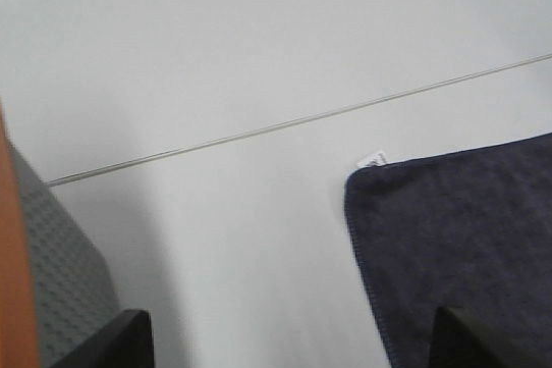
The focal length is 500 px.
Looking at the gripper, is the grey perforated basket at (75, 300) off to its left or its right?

Left

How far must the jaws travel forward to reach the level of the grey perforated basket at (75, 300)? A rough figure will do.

Approximately 140 millimetres

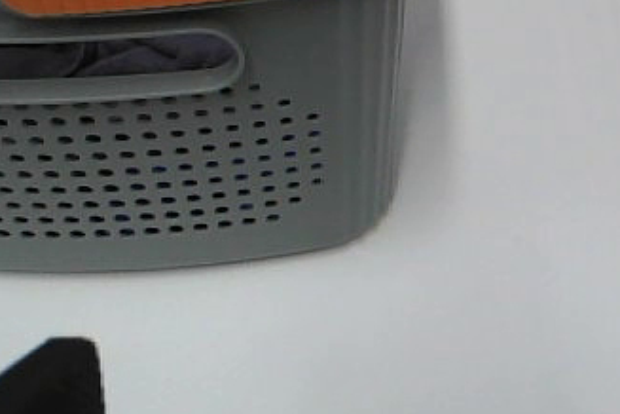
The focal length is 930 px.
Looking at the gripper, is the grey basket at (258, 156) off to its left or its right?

Left

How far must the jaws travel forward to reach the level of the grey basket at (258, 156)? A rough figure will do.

Approximately 247 millimetres

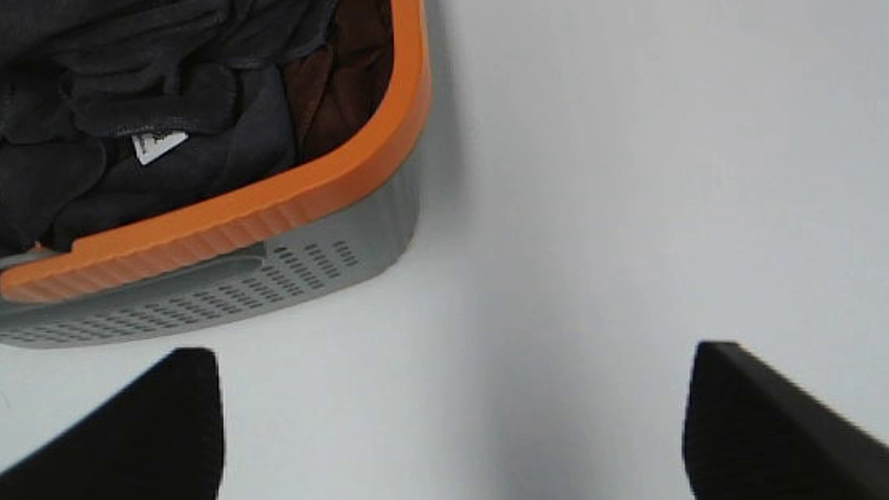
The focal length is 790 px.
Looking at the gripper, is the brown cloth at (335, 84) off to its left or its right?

Left

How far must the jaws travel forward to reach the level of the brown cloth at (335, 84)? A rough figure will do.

Approximately 277 millimetres

